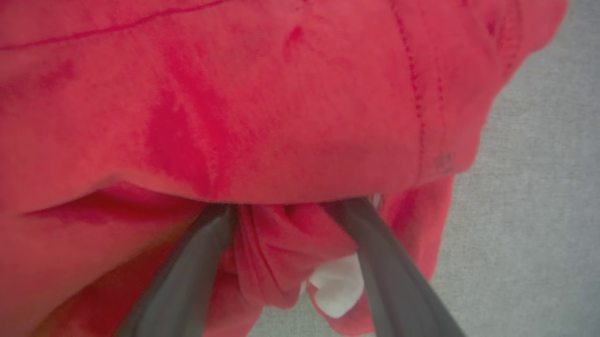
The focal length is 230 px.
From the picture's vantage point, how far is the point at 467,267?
0.384 feet

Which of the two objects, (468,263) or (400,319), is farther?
(468,263)

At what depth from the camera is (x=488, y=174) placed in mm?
105

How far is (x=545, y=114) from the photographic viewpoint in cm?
10.1

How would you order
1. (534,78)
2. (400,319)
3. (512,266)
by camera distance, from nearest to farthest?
(400,319), (534,78), (512,266)

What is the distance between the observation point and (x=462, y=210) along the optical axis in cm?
10.8

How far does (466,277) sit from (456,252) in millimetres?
19

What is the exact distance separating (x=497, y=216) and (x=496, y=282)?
0.043 m

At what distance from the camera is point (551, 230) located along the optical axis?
0.115 meters

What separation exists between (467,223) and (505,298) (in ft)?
0.209

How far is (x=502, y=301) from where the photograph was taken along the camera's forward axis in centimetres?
12.6

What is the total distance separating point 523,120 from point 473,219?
0.051 m

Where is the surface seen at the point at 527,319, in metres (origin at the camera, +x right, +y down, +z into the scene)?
(0.143, 0.100, 0.132)

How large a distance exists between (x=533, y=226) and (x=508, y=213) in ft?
0.065

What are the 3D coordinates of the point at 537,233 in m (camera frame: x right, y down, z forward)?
(0.128, 0.038, 0.115)

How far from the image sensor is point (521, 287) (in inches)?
4.88

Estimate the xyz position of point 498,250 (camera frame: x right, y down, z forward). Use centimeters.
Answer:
(10.5, 4.7, 11.6)

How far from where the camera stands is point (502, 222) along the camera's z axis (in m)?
0.112

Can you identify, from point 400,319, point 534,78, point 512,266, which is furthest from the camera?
point 512,266

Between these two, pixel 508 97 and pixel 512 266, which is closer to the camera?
pixel 508 97

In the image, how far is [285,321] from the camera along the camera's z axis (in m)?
0.120

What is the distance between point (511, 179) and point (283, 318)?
0.134 meters

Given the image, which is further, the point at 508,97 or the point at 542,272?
the point at 542,272
